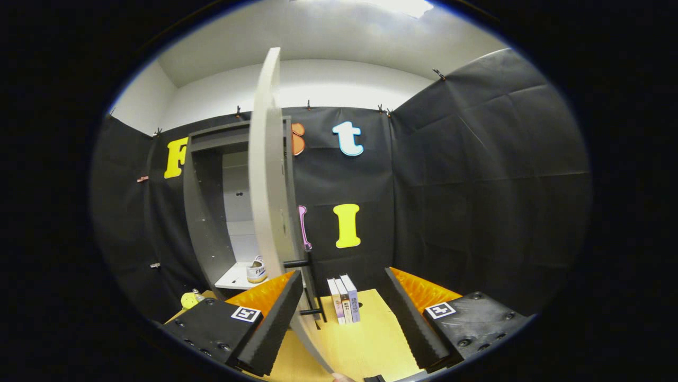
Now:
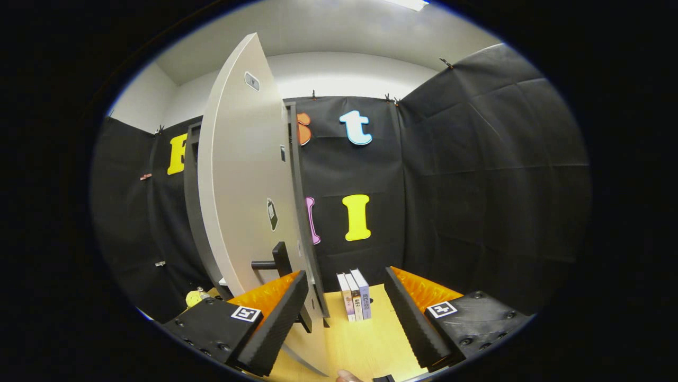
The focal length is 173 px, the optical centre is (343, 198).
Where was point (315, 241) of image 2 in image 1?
[307, 248]
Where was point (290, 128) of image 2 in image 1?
[285, 139]
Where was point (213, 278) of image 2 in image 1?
[210, 280]
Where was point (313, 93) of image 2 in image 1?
[308, 103]
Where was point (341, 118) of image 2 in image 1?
[334, 128]
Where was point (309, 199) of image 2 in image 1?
[301, 208]
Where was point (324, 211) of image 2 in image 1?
[316, 220]
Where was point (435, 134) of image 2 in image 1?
[425, 146]
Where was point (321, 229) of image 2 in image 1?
[312, 237]
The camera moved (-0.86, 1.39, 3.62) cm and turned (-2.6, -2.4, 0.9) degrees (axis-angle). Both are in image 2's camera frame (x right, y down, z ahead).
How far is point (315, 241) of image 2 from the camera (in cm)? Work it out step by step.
In image 1: (307, 248)
Lens distortion: too large to triangulate
Depth ≈ 95.3 cm
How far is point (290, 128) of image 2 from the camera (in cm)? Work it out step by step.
In image 1: (285, 139)
Lens distortion: too large to triangulate
Depth ≈ 41.8 cm
